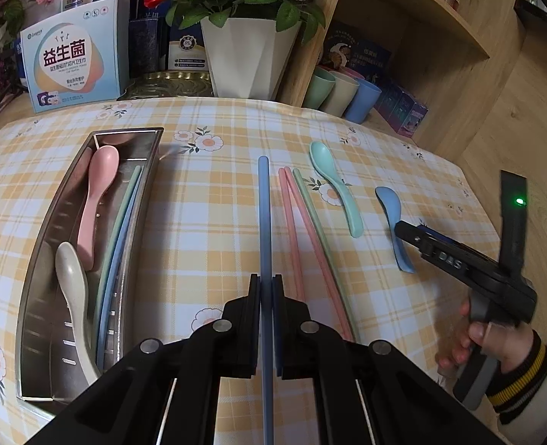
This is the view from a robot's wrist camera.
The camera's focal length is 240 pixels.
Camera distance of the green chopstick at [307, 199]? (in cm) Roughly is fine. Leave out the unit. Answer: 27
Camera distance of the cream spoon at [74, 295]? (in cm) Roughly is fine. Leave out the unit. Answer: 13
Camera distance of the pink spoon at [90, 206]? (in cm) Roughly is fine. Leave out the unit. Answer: 17
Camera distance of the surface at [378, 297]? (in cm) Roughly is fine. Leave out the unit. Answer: 22
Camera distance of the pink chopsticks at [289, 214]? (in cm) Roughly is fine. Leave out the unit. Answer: 25
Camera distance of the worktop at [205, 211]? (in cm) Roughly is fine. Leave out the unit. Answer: 23
